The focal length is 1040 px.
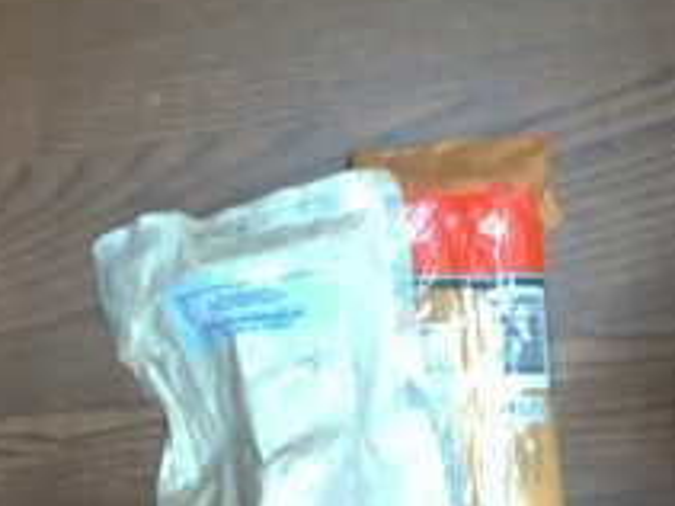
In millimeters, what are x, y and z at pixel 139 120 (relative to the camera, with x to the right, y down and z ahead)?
(-101, -67, 516)

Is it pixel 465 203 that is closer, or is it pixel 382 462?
pixel 382 462

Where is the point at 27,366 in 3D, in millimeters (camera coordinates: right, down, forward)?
(-149, 55, 490)

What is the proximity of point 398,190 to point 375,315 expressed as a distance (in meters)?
0.061

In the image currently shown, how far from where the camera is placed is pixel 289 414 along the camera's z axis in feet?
1.494

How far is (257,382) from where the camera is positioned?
1.501 ft

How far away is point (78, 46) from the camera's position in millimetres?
520

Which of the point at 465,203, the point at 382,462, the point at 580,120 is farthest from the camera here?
the point at 580,120

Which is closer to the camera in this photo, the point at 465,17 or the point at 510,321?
the point at 510,321

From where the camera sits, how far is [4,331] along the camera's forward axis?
49.2 centimetres

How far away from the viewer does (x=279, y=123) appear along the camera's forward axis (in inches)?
20.50

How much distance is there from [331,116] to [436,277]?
4.00 inches

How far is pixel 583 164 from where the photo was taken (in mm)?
529

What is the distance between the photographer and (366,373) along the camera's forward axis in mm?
464

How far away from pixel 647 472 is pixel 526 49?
0.208 meters

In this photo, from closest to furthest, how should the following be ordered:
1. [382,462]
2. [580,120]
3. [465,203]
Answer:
[382,462] < [465,203] < [580,120]

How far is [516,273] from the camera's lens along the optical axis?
1.580 feet

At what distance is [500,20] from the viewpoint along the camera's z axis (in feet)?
1.769

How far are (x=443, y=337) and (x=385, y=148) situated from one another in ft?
0.340

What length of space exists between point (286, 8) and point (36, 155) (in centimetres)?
14.9

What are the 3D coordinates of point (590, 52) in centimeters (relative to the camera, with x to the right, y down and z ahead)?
(12.6, -10.2, 53.9)

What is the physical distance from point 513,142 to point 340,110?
86 mm
